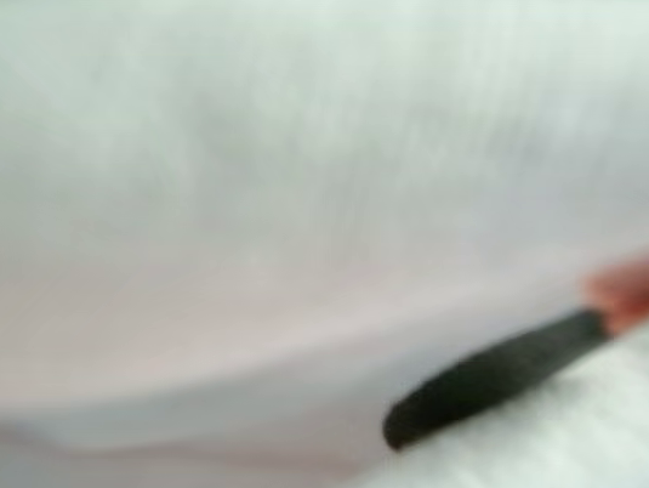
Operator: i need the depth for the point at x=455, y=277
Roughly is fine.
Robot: The camera is 14 cm from the point at x=455, y=277.
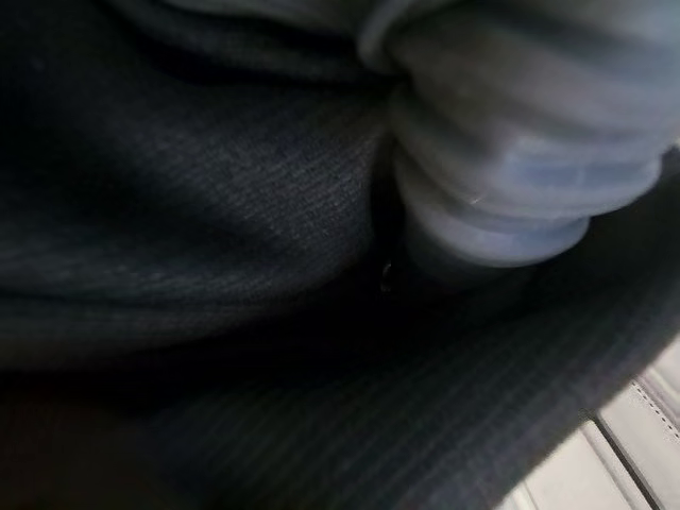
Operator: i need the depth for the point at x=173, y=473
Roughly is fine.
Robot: The camera is 7 cm from the point at x=173, y=473.
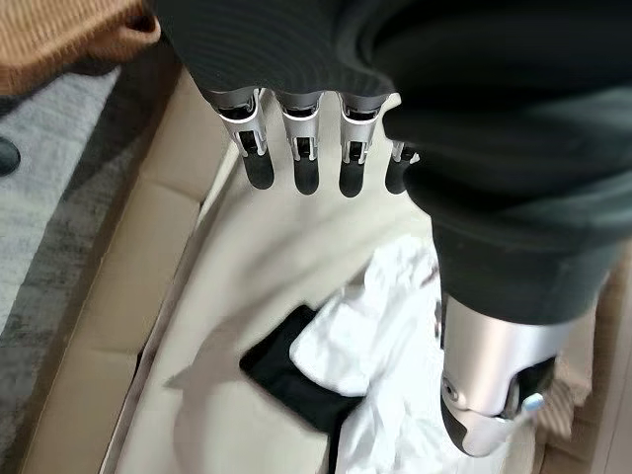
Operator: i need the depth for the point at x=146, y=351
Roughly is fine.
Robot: The camera is 39 cm from the point at x=146, y=351.
